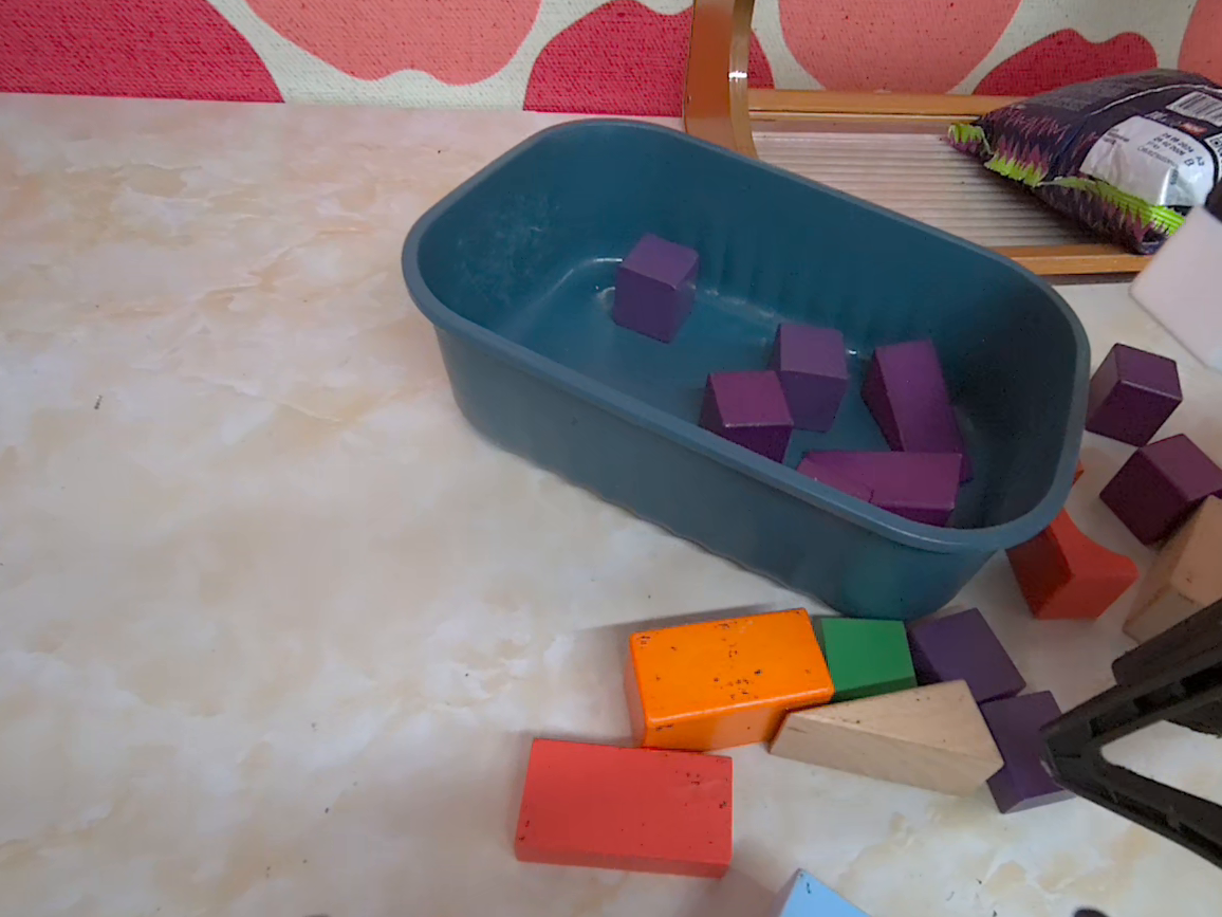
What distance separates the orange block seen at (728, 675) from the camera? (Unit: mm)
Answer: 212mm
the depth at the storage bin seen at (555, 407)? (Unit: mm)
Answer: 240mm
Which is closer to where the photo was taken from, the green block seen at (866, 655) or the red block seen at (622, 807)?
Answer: the red block
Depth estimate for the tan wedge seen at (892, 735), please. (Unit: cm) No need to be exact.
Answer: 21cm
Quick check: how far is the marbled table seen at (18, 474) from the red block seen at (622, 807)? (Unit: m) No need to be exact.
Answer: 0.25m
